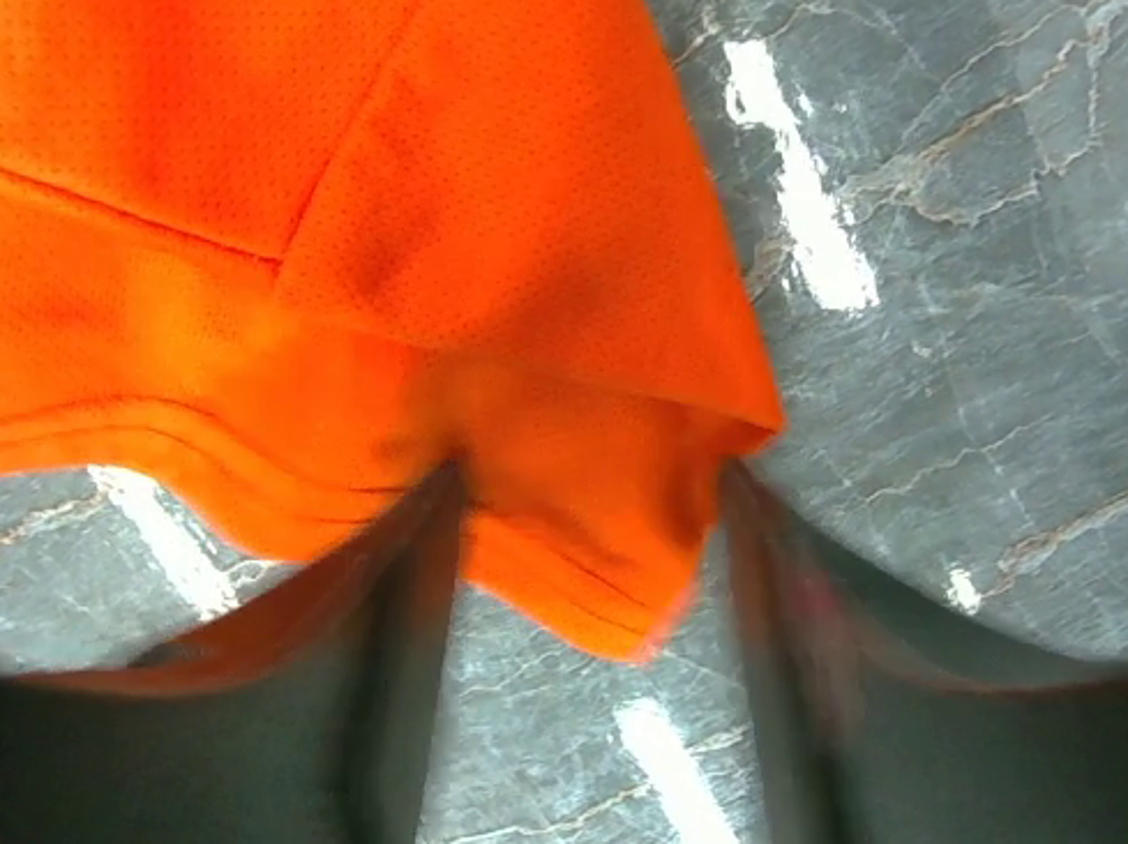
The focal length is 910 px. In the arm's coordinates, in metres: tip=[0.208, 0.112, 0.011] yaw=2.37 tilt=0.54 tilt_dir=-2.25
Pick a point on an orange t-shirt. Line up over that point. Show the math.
Orange t-shirt: at (291, 187)
Spot straight below the gripper: (590, 476)
Gap right in the picture ~ -0.044 m
Gap up in the picture ~ 0.048 m
Picture right, in the arm's axes = (cos(yaw), sin(yaw)) = (cos(2.37), sin(2.37)) = (-0.717, 0.697)
Picture up, in the arm's axes = (-sin(yaw), cos(yaw)) = (-0.697, -0.717)
Move = gap right * picture right + gap up * picture up = -0.044 * (-0.717, 0.697) + 0.048 * (-0.697, -0.717) = (-0.002, -0.065) m
New position = tip + move = (0.208, 0.112) + (-0.002, -0.065) = (0.206, 0.047) m
Length of the move = sqrt((-0.002)**2 + (-0.065)**2) = 0.065 m
Lined up to begin with (within 0.02 m)? 0.065 >= 0.02, so no
